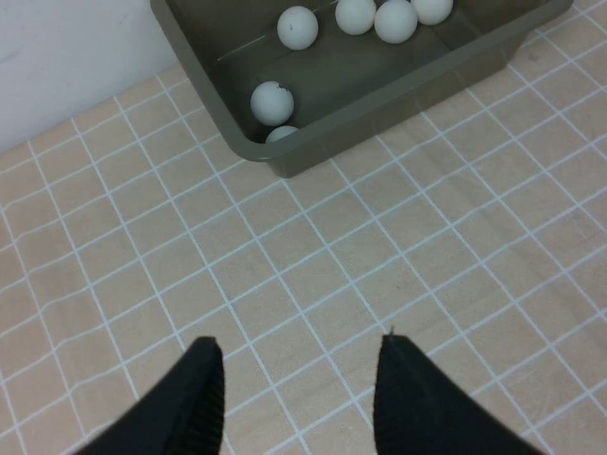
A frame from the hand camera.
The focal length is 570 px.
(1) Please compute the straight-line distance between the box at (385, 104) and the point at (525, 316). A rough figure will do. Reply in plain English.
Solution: The box at (385, 104) and the point at (525, 316) sit about 193 millimetres from each other.
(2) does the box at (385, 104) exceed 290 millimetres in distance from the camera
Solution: yep
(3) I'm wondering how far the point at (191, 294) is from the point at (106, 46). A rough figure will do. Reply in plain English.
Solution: The point at (106, 46) and the point at (191, 294) sit about 256 millimetres from each other.
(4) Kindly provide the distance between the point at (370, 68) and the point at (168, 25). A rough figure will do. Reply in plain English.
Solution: The actual distance between the point at (370, 68) and the point at (168, 25) is close to 194 millimetres.
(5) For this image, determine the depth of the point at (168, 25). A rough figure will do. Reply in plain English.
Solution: The image puts the point at (168, 25) at a depth of 491 millimetres.
